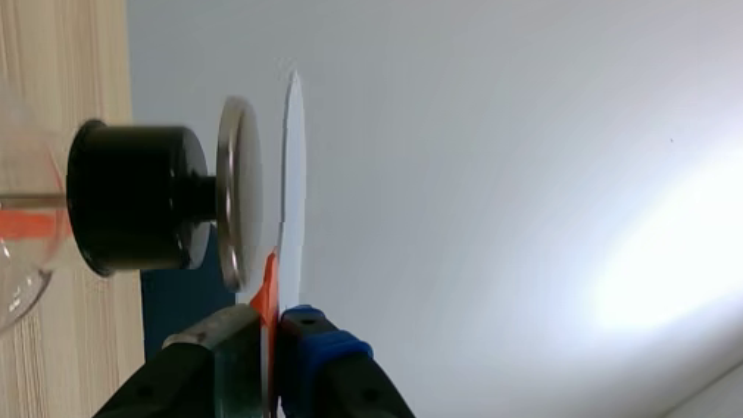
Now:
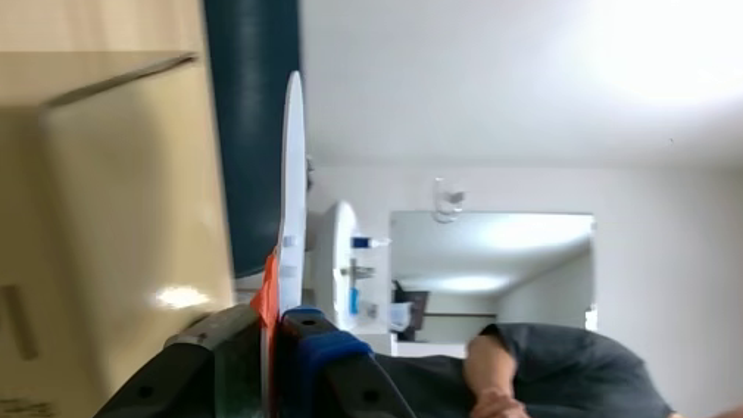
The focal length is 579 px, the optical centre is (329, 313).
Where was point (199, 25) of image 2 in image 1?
hidden
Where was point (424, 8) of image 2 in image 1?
[351, 296]
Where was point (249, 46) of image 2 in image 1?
hidden
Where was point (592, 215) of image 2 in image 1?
out of view
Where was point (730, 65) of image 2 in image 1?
[618, 335]
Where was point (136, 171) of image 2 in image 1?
out of view
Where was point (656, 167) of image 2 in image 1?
[576, 416]
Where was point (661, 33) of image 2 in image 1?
[556, 312]
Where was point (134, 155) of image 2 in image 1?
out of view
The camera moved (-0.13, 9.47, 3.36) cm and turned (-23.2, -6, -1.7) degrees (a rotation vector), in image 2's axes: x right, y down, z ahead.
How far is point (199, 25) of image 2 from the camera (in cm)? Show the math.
In image 1: hidden, so can't triangulate
Depth by eye ≈ 50.0 cm
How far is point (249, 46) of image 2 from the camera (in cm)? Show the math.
In image 1: hidden, so can't triangulate
Depth by eye ≈ 56.6 cm
